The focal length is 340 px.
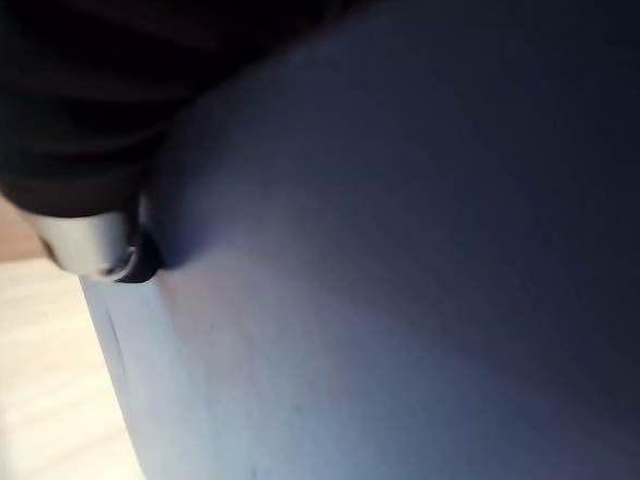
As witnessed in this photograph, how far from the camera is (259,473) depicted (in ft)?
0.311

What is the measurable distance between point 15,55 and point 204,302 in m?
0.058

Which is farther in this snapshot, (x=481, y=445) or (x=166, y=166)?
(x=166, y=166)

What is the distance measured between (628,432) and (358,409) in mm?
36

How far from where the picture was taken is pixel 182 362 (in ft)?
0.339

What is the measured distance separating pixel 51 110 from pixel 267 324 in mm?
51

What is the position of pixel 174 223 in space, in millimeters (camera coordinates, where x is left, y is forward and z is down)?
(35, 81, -4)

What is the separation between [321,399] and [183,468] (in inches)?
4.27

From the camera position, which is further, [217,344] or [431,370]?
[217,344]

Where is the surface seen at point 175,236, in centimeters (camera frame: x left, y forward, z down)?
(3.6, 8.4, -0.1)

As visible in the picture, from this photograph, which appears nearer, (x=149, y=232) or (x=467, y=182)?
(x=467, y=182)

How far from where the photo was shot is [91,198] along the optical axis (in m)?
0.067

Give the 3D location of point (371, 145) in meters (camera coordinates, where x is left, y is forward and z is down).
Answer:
(-0.006, 0.045, -0.012)

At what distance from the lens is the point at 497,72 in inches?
1.37

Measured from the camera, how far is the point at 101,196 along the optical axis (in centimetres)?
6.8

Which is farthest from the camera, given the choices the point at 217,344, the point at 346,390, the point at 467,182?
the point at 217,344

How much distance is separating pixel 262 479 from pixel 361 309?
0.249ft

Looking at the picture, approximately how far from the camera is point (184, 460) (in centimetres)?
13.0

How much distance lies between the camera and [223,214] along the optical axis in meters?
0.068

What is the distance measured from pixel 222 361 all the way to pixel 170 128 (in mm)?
57

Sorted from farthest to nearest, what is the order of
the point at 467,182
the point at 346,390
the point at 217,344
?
the point at 217,344 → the point at 346,390 → the point at 467,182

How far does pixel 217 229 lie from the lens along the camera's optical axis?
2.78 inches

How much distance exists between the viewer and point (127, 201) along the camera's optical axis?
0.242 ft
